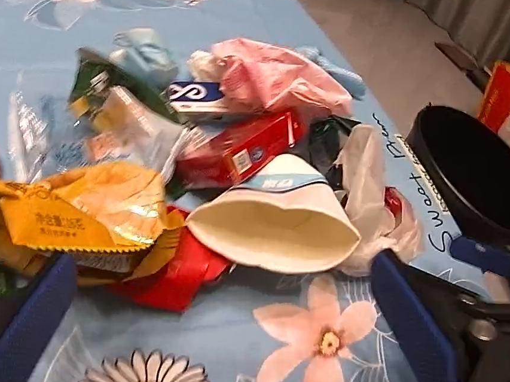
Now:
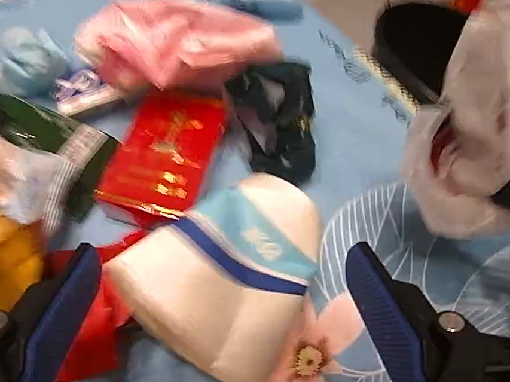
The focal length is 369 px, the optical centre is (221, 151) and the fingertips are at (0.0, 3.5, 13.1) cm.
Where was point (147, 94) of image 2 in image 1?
[250, 113]
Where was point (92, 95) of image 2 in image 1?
[199, 103]
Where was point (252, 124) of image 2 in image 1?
[319, 157]
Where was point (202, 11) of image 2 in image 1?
[306, 65]
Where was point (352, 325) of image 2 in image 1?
[365, 325]
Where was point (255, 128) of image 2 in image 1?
[320, 160]
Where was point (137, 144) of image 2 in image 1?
[225, 150]
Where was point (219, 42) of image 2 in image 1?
[317, 91]
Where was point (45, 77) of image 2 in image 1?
[163, 76]
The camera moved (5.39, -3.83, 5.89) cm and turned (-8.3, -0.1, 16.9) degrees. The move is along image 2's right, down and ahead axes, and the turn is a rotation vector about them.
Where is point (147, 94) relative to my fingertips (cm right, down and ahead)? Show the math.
Same point in image 1: (250, 113)
Lens distortion: small
Without the rotation = (250, 113) rotated by (8.3, 0.1, -16.9) degrees = (231, 51)
Parallax in x = 231 - 147 = 84 px
Pixels from centre = 231 - 221 = 10 px
Depth = (focal length · move right - pixels from centre · move ahead) / parallax = (369 · 5.39 - 10 · 5.89) / 84 = (1988.91 - 58.9) / 84 = 1930.01 / 84 = 23.0 cm
Right of the camera = (x - centre x) · depth / focal length = (147 - 221) · 23.0 / 369 = -4.6 cm
Down from the camera = (y - centre y) · depth / focal length = (94 - 151) · 23.0 / 369 = -3.6 cm
Offset = (right, down, depth) - fingertips = (-4.6, -3.6, 23.0) - (0.0, 3.5, 13.1) = (-4.6, -7.1, 9.9) cm
Between the fingers? no
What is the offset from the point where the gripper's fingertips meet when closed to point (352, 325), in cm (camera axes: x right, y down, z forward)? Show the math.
Same point in image 1: (365, 325)
Lens distortion: noticeable, but triangulation still works here
Without the rotation = (365, 325) rotated by (8.3, 0.1, -16.9) degrees = (394, 218)
Parallax in y = 218 - 325 = -107 px
Pixels from centre = 218 - 151 = 67 px
Depth = (focal length · move down - pixels from centre · move ahead) / parallax = (369 · (-3.83) - 67 · 5.89) / (-107) = (-1413.27 - 394.63) / (-107) = -1807.9 / (-107) = 16.9 cm
Right of the camera ≈ 6.8 cm
Down from the camera ≈ 9.2 cm
Offset = (right, down, depth) - fingertips = (6.8, 9.2, 16.9) - (0.0, 3.5, 13.1) = (6.8, 5.7, 3.8) cm
Between the fingers? no
